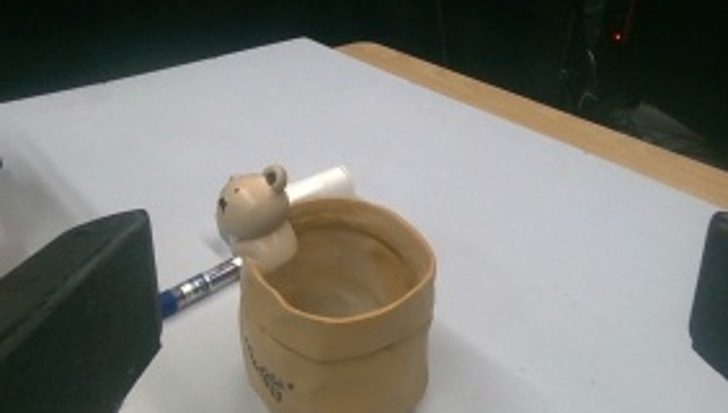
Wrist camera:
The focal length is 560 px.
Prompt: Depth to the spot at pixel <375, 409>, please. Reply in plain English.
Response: 21.2 centimetres.

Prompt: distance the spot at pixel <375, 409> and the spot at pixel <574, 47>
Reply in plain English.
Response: That's roughly 184.8 centimetres.

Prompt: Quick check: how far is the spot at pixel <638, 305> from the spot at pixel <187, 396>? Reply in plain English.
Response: Best guess: 23.3 centimetres.

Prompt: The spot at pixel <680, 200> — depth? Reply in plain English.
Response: Close to 38.9 centimetres.

